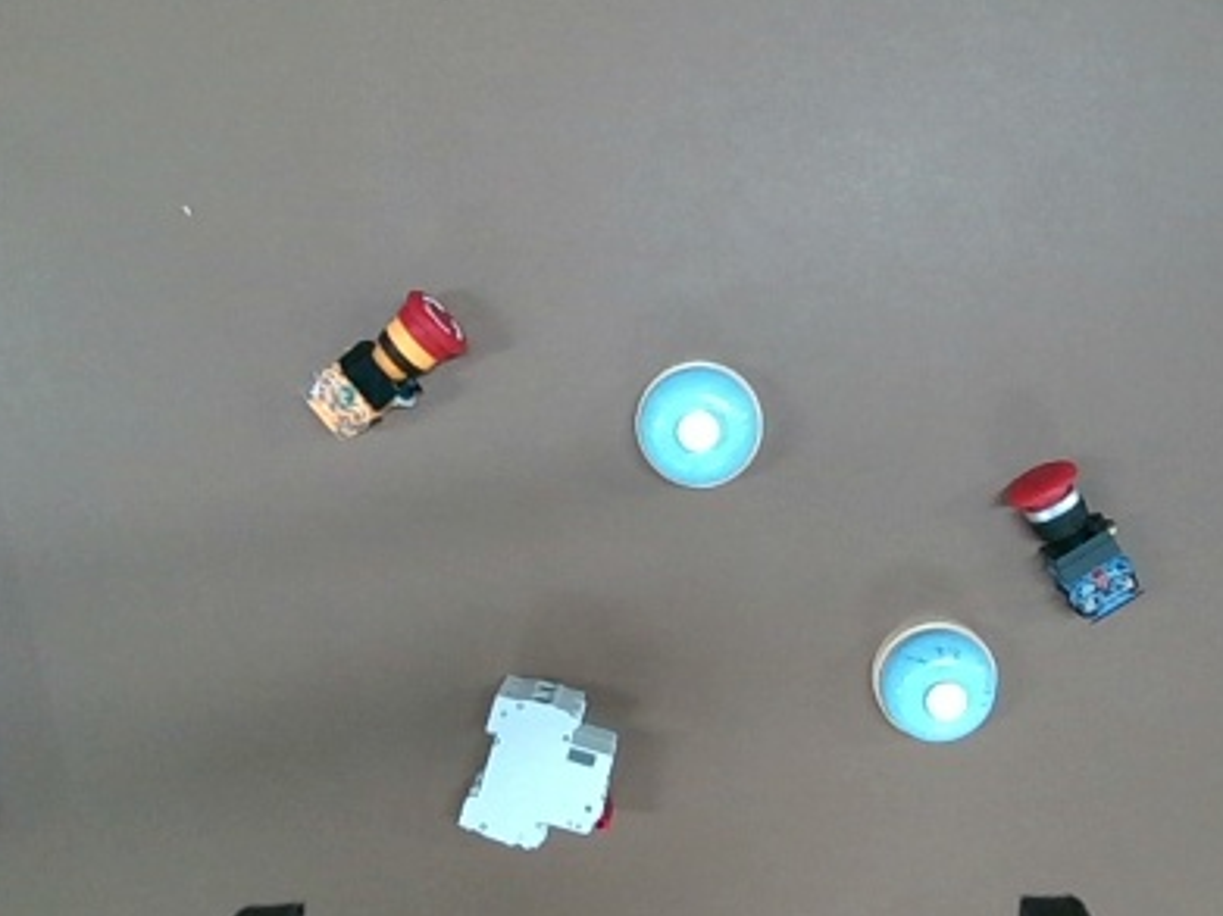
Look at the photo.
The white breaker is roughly 63 millimetres across.
